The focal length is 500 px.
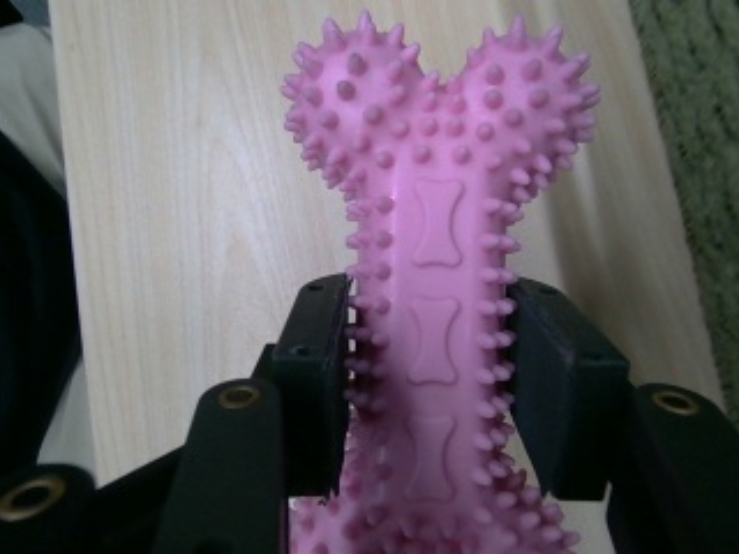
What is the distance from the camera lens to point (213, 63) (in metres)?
0.21

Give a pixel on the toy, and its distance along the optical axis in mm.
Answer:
(433,220), 77 mm

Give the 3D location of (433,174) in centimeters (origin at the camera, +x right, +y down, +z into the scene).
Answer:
(1.0, -1.6, 7.8)

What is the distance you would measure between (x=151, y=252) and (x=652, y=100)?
0.20m

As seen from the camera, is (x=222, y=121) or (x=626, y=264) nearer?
(x=626, y=264)

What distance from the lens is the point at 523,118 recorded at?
0.256 ft

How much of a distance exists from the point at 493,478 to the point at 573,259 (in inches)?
4.66

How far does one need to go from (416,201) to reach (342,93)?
0.068ft

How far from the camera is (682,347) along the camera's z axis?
16.6 cm

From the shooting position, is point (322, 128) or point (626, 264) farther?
point (626, 264)

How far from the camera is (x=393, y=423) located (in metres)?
0.08

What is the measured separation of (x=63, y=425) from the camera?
0.972 ft

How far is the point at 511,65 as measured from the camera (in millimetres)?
79

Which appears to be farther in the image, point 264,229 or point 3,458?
point 3,458

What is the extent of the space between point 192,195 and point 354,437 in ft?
0.50

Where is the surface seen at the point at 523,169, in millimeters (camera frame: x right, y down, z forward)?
(24, -17, 79)

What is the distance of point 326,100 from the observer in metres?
0.08

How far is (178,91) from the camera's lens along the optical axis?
210 mm
